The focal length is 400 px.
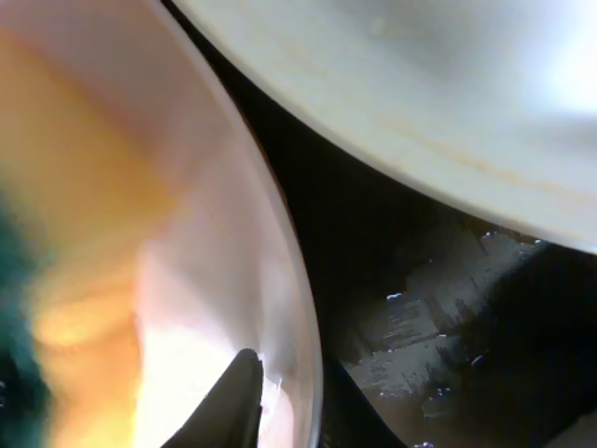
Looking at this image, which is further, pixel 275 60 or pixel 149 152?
pixel 149 152

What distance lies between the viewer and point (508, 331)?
0.084 meters

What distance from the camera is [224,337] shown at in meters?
0.099

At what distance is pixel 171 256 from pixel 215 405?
0.041m

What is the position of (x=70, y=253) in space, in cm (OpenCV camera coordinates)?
(-5.7, 0.7, 9.7)

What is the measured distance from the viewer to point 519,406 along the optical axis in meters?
0.084

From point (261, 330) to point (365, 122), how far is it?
5.1cm

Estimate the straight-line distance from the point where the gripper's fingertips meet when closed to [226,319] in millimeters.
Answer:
18

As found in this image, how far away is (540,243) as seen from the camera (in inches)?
2.76

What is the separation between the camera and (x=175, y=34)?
0.075m

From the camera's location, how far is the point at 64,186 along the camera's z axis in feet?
0.303

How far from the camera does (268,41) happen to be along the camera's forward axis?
2.49 inches

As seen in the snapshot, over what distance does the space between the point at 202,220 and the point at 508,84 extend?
0.064m

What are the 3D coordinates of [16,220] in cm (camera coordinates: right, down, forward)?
(-6.8, -0.1, 9.5)

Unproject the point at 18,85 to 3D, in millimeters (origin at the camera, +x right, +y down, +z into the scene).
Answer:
(-62, -31, 86)

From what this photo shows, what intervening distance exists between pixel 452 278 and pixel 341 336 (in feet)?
0.096

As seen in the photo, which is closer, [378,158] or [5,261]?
[378,158]

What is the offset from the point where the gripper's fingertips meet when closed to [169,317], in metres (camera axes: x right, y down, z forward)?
(-0.029, -0.010, 0.008)

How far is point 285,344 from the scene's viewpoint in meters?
0.085

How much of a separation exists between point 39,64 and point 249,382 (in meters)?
0.081

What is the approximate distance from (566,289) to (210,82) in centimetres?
7.4

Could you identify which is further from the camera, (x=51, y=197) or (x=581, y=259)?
(x=51, y=197)

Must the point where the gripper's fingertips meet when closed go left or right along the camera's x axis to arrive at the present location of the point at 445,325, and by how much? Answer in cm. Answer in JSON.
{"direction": "right", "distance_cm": 3.5}

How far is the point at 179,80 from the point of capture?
7.9cm
